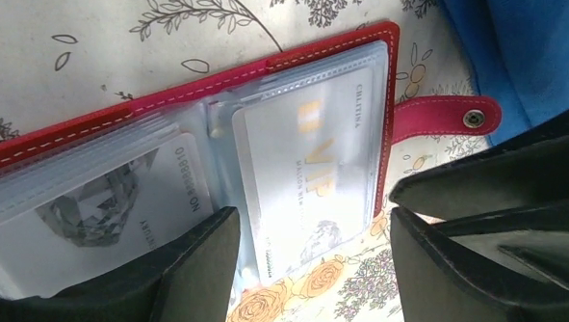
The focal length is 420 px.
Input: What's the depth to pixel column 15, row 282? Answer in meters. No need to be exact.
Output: 0.11 m
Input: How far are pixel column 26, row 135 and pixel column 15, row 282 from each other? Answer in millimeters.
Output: 38 mm
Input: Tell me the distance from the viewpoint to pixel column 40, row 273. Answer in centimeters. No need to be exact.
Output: 11 cm
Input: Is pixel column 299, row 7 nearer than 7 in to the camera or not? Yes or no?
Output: Yes
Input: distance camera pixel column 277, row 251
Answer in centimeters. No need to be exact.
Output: 17 cm
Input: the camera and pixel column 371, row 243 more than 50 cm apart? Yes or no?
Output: No
